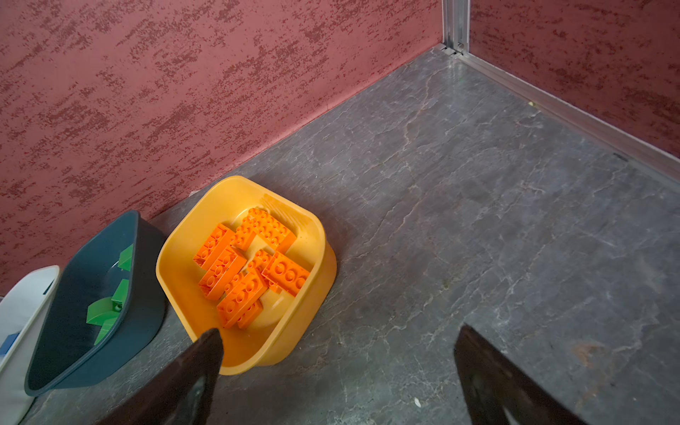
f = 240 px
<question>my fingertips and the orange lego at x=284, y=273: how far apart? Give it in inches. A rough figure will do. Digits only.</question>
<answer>8</answer>
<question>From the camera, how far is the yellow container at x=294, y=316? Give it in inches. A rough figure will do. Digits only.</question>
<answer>9</answer>
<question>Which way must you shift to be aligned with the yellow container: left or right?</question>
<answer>left</answer>
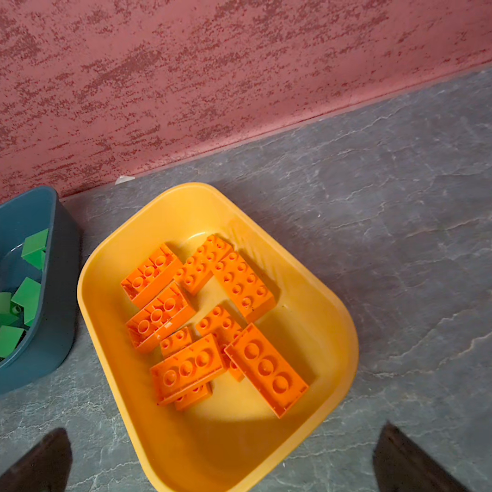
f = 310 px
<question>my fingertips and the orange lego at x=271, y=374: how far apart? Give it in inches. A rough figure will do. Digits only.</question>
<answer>6</answer>
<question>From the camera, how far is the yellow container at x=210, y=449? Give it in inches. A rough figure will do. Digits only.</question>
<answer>10</answer>
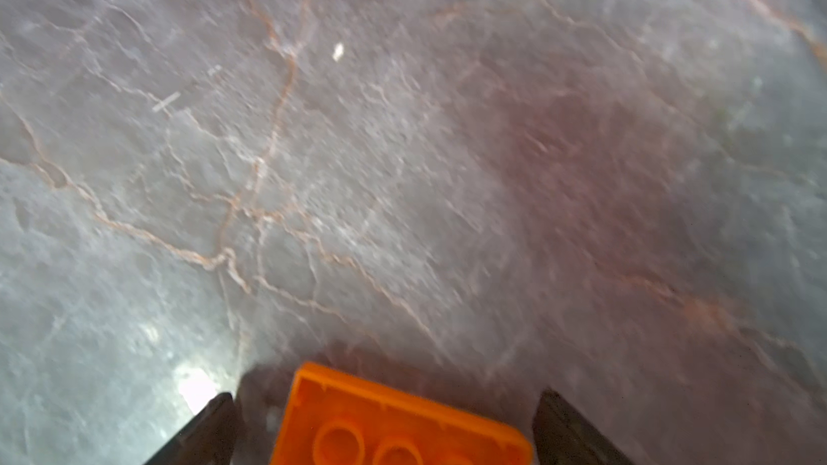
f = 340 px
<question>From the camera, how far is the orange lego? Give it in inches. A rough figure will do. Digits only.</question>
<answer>3</answer>
